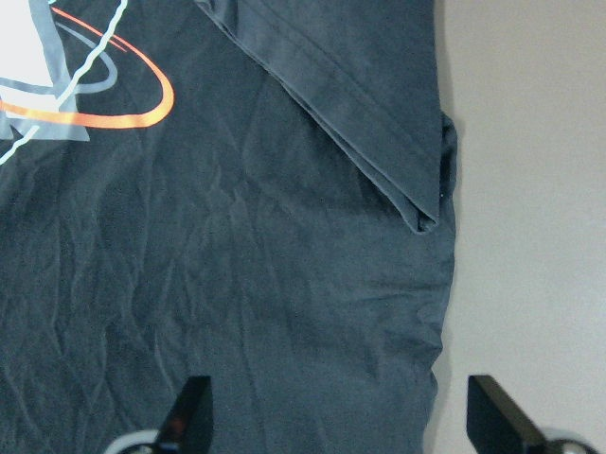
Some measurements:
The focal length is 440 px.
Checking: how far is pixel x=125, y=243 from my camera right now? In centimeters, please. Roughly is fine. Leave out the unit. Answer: 26
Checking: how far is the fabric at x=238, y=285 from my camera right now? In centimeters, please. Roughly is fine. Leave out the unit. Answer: 25
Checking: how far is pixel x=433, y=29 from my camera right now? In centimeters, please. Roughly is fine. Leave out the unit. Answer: 23
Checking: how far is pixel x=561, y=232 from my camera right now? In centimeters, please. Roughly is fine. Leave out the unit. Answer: 23
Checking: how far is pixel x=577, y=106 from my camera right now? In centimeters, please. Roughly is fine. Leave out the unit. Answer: 23
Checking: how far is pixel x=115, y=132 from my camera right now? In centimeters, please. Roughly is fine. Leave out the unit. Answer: 26
